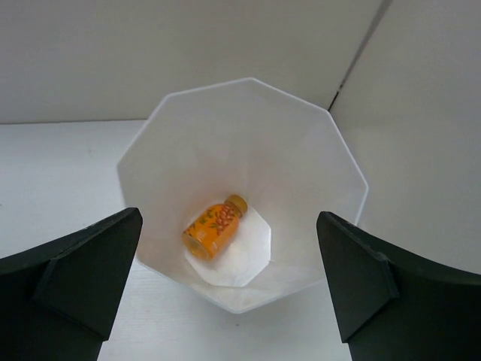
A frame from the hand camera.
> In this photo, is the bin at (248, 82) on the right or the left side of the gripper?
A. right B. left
A
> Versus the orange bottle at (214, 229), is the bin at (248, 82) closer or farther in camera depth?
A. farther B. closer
B
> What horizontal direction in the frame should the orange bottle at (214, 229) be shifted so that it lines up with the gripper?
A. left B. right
B
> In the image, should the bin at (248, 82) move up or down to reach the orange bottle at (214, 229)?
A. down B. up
A
